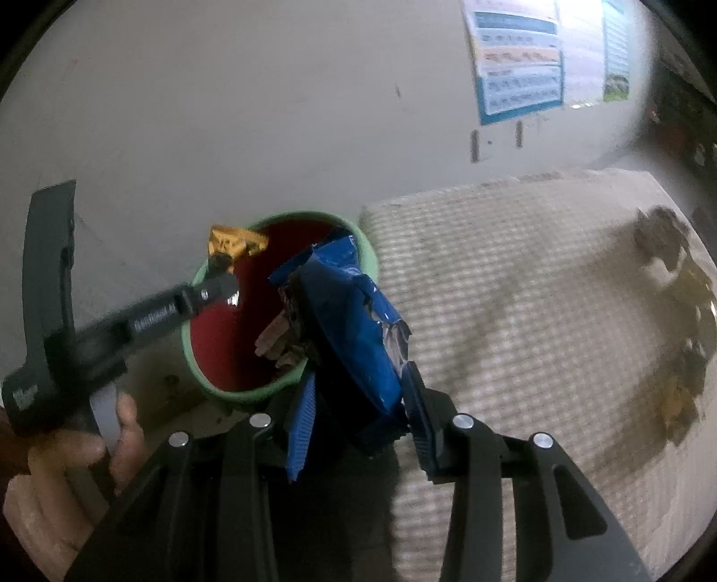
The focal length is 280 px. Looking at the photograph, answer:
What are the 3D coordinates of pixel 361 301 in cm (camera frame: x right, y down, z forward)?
(0.1, -0.1, 11.2)

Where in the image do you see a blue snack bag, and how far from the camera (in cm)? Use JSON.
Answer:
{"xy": [353, 323], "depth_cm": 10.9}

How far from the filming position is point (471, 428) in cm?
7.2

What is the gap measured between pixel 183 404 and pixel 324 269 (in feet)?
3.102

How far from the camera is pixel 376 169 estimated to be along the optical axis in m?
0.499

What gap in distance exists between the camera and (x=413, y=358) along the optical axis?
221mm

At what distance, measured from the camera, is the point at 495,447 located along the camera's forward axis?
63 mm

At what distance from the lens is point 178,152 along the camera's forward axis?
0.314 metres

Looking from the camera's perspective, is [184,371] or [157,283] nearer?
[157,283]

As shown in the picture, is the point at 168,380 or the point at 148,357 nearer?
the point at 148,357

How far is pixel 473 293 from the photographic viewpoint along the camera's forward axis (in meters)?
0.235

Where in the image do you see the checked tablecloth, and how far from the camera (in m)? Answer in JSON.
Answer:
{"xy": [515, 291], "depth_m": 0.223}

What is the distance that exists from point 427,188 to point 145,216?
1.925 ft

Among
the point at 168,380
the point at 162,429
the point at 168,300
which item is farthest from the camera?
the point at 162,429

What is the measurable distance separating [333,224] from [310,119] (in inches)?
9.00

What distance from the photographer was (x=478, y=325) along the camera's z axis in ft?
0.719

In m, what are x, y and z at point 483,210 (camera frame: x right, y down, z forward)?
(0.144, -0.107, 0.283)

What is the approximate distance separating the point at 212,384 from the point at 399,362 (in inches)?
9.07

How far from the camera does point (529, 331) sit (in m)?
0.201
